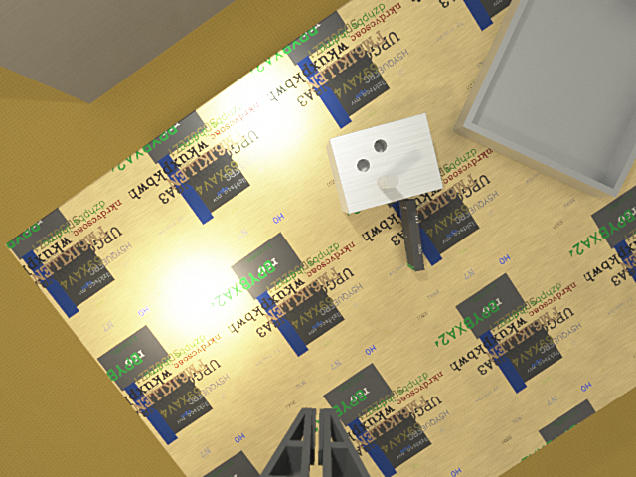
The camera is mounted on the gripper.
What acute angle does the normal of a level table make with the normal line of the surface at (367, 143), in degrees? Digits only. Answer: 0
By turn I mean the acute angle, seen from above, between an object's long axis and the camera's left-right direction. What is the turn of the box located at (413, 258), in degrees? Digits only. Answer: 81
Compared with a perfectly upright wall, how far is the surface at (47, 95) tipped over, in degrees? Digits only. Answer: 90
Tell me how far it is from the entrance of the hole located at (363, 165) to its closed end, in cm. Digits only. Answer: 2
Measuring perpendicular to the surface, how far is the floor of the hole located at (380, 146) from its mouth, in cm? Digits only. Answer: 2
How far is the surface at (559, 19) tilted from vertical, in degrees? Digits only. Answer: 90
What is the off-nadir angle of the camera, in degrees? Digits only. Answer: 6
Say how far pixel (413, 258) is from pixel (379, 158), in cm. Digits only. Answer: 12
